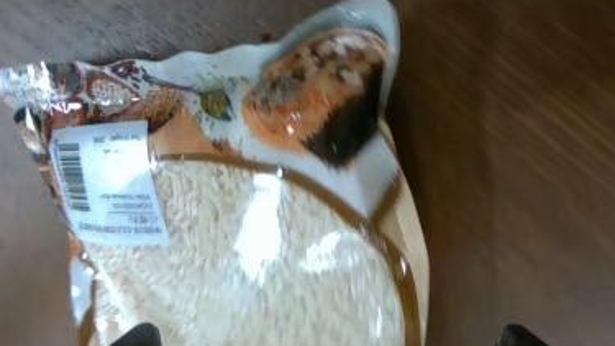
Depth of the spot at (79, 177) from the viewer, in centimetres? 16.6
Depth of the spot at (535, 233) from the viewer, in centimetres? 12.9
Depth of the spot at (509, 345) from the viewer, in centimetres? 8.8
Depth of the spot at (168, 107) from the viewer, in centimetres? 14.4
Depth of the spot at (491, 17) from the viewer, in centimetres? 12.2
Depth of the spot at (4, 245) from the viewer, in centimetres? 24.7
